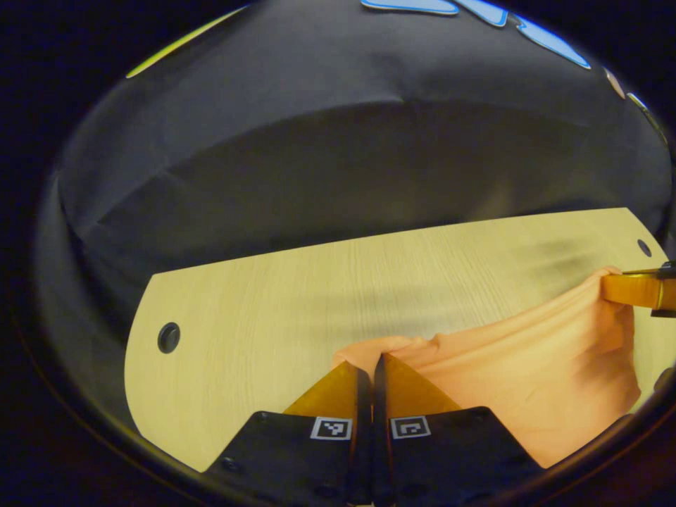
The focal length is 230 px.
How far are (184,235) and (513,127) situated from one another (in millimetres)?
608

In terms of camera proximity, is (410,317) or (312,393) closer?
(312,393)

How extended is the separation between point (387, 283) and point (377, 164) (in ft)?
0.613

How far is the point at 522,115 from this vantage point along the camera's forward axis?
19.2 cm

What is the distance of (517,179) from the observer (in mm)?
279

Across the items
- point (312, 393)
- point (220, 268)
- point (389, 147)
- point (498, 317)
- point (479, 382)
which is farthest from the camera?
point (220, 268)

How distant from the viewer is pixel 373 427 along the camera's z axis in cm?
6.5

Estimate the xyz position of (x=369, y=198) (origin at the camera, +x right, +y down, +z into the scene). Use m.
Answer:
(0.045, -0.093, 0.326)

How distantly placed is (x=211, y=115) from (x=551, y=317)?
52.8cm

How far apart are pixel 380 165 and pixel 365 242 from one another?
14.1 centimetres

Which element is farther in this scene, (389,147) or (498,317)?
(389,147)

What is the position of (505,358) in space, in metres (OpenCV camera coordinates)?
(0.162, 0.120, 0.155)

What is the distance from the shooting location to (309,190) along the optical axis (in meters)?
0.316

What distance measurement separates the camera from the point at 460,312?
23.5 centimetres

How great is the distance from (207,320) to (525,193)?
60.7cm

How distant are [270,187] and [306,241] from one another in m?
0.124

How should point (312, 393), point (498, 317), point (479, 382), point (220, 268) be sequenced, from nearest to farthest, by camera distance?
point (312, 393) → point (479, 382) → point (498, 317) → point (220, 268)

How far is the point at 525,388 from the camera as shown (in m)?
0.125

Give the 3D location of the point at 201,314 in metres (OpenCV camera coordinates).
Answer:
(-0.231, 0.111, 0.314)

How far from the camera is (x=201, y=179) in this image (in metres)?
0.291

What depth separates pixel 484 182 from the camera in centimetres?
29.3

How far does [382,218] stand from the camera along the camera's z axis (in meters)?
0.353

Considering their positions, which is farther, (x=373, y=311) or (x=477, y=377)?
(x=373, y=311)
